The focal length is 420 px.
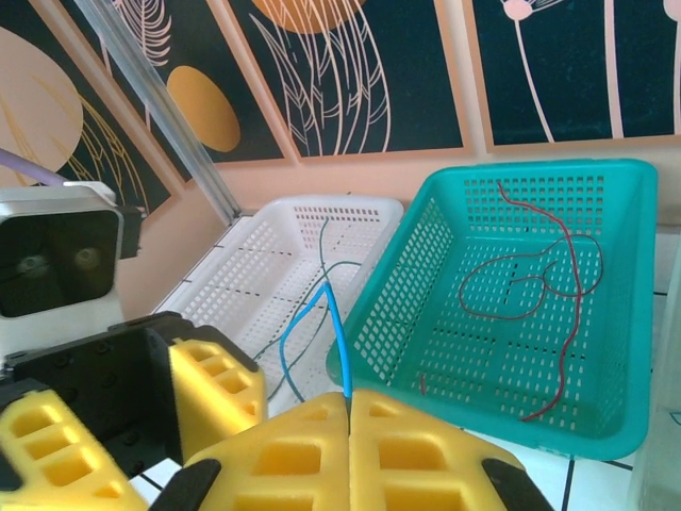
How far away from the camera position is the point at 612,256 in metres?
0.495

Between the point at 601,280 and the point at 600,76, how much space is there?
0.747 feet

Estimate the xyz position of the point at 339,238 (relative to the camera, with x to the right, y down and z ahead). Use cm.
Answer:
(0.0, -3.4, 67.6)

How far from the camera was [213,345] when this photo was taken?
0.185 m

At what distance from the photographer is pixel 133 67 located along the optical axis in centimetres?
78.4

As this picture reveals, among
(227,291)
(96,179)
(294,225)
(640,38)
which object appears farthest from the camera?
(96,179)

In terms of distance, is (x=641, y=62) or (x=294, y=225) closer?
(x=641, y=62)

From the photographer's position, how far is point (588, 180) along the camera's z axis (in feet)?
1.620

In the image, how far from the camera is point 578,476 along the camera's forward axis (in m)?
0.359

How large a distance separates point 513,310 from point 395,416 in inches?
18.40

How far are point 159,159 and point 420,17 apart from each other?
596 mm

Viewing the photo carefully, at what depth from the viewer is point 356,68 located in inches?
23.33

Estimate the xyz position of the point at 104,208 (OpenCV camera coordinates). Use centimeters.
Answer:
(-8.9, -2.0, 15.8)

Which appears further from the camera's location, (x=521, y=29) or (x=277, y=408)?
(x=521, y=29)

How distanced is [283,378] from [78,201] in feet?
1.417

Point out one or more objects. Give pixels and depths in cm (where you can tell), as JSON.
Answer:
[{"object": "green cable", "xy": [320, 245]}, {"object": "white basket", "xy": [245, 270], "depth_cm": 67.0}]

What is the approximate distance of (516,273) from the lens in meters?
0.539

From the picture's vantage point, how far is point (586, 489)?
35.0 centimetres
